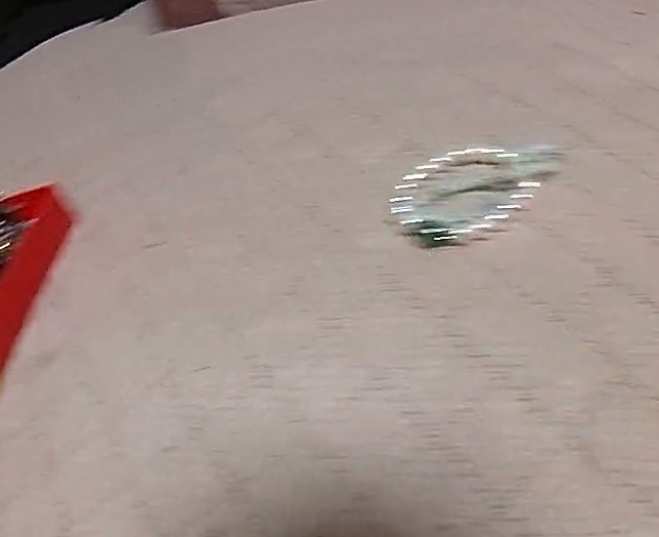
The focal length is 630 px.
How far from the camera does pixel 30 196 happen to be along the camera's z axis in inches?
14.37

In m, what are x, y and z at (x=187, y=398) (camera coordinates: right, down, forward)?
(-0.059, 0.052, 0.251)

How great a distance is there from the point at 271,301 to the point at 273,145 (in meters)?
0.13

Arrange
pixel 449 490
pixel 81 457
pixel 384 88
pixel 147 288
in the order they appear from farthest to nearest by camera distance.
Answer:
pixel 384 88
pixel 147 288
pixel 81 457
pixel 449 490

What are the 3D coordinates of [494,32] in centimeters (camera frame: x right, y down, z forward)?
(11.4, -17.1, 41.6)

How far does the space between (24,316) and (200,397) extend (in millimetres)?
139

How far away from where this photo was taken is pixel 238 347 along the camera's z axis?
264mm

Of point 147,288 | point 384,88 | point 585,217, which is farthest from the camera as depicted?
point 384,88

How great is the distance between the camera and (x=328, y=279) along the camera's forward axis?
0.28 meters

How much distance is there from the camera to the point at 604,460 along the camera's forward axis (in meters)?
0.18

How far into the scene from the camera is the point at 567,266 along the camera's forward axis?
0.25 meters

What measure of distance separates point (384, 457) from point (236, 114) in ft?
0.93

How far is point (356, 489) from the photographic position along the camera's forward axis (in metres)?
0.20

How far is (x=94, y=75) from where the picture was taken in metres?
0.59

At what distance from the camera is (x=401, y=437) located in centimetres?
21.2

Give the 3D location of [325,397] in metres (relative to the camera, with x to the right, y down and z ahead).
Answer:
(-0.001, 0.048, 0.234)

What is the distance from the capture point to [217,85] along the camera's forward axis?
464 millimetres

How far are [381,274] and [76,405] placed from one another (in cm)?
15.0

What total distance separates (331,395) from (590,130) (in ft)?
0.66

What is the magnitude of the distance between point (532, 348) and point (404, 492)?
73 mm

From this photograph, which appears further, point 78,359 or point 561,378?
point 78,359

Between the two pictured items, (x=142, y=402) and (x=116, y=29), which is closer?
(x=142, y=402)

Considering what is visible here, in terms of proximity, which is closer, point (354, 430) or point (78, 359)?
point (354, 430)
